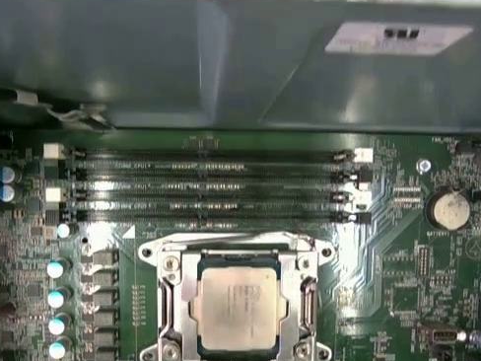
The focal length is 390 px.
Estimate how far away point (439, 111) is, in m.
0.167
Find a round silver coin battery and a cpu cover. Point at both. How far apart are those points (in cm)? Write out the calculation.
Round silver coin battery: pixel (450, 208), depth ≈ 20.5 cm
Cpu cover: pixel (236, 251), depth ≈ 20.1 cm
Difference across the image ≈ 11.6 cm
Depth difference = 20.5 − 20.1 = 0.4 cm
Straight-line distance = √(difference across the image² + depth difference²) = √(11.6² + 0.4²) = 11.6 cm
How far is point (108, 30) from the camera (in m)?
0.097
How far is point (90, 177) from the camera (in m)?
0.195
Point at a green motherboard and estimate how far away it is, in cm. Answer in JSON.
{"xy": [407, 282], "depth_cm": 21.3}
